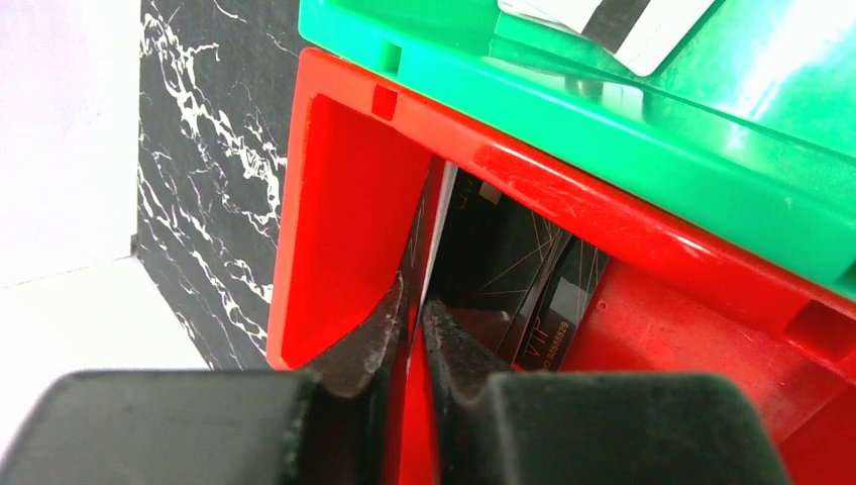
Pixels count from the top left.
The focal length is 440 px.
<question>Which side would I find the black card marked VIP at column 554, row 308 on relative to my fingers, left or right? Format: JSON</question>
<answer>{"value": "right"}</answer>
